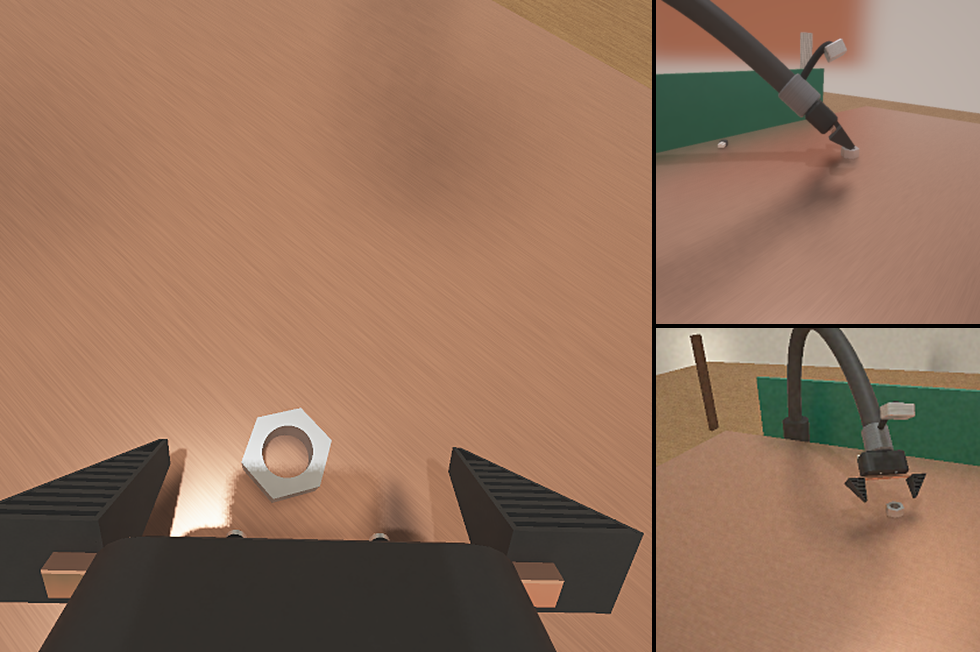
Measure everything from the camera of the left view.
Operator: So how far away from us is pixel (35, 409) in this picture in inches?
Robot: Roughly 6.7 inches
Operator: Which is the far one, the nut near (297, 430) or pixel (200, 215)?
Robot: Pixel (200, 215)
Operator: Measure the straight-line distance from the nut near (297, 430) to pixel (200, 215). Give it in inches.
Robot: Roughly 5.4 inches
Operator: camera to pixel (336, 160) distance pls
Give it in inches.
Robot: Roughly 10.7 inches
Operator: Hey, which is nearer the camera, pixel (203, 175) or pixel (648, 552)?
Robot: Pixel (648, 552)
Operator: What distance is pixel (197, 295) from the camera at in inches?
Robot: Roughly 8.2 inches
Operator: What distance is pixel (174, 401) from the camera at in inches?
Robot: Roughly 7.2 inches
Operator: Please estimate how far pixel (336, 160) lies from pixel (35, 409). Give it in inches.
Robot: Roughly 8.7 inches
